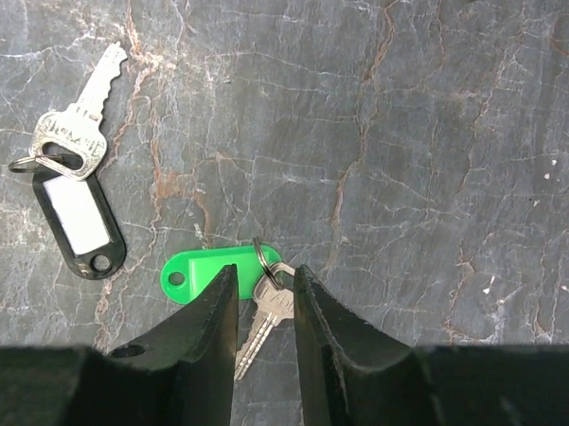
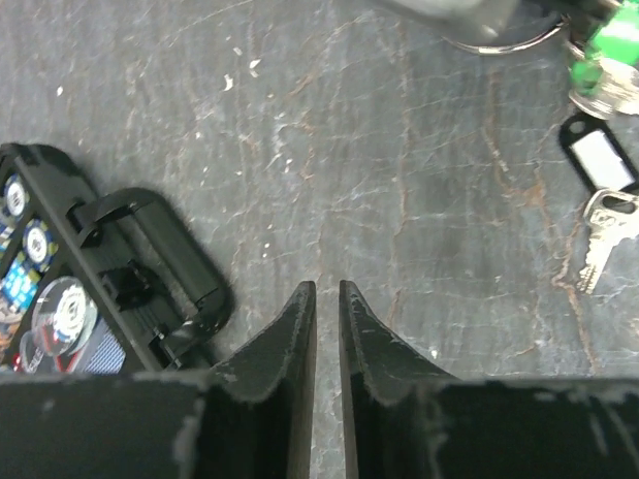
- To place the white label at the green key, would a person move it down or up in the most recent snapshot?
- up
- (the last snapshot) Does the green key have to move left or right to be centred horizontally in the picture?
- left
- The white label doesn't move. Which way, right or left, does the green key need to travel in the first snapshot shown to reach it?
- left
